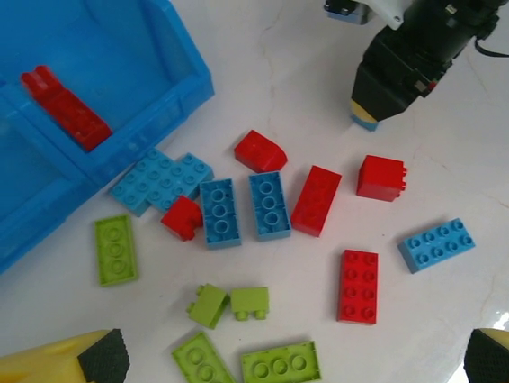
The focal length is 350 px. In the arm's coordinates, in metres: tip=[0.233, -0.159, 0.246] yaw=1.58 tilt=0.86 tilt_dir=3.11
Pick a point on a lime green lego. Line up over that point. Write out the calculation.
Lime green lego: at (210, 380)
Going straight down, the gripper lands at: (282, 363)
Error right in the image: about -0.059 m
Error up in the image: about -0.013 m
Image right, in the arm's axes = (cos(yaw), sin(yaw)) = (cos(1.58), sin(1.58)) = (-0.009, 1.000)
Image up, in the arm's axes = (-sin(yaw), cos(yaw)) = (-1.000, -0.009)
Move = error right * image right + error up * image up = -0.059 * (-0.009, 1.000) + (-0.013) * (-1.000, -0.009) = (0.014, -0.059) m
Goal = tip + move = (0.233, -0.159) + (0.014, -0.059) = (0.247, -0.218) m
Length of the move = sqrt(0.014^2 + (-0.059)^2) = 0.061 m
Lined up before moving (within 0.02 m)? 0.061 >= 0.02, so no
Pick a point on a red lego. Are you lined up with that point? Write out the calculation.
Red lego: at (320, 186)
Going straight down, the gripper lands at: (282, 363)
Error right in the image: about 0.036 m
Error up in the image: about 0.159 m
Image right, in the arm's axes = (cos(yaw), sin(yaw)) = (cos(1.58), sin(1.58)) = (-0.009, 1.000)
Image up, in the arm's axes = (-sin(yaw), cos(yaw)) = (-1.000, -0.009)
Move = error right * image right + error up * image up = 0.036 * (-0.009, 1.000) + 0.159 * (-1.000, -0.009) = (-0.159, 0.035) m
Goal = tip + move = (0.233, -0.159) + (-0.159, 0.035) = (0.074, -0.124) m
Length of the move = sqrt((-0.159)^2 + 0.035^2) = 0.163 m
Lined up (within 0.02 m)? 0.163 >= 0.02, so no
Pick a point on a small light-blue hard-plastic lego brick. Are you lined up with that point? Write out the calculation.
Small light-blue hard-plastic lego brick: at (446, 241)
Going straight down, the gripper lands at: (282, 363)
Error right in the image: about 0.155 m
Error up in the image: about 0.106 m
Image right, in the arm's axes = (cos(yaw), sin(yaw)) = (cos(1.58), sin(1.58)) = (-0.009, 1.000)
Image up, in the arm's axes = (-sin(yaw), cos(yaw)) = (-1.000, -0.009)
Move = error right * image right + error up * image up = 0.155 * (-0.009, 1.000) + 0.106 * (-1.000, -0.009) = (-0.107, 0.154) m
Goal = tip + move = (0.233, -0.159) + (-0.107, 0.154) = (0.126, -0.005) m
Length of the move = sqrt((-0.107)^2 + 0.154^2) = 0.188 m
Lined up (within 0.02 m)? 0.188 >= 0.02, so no
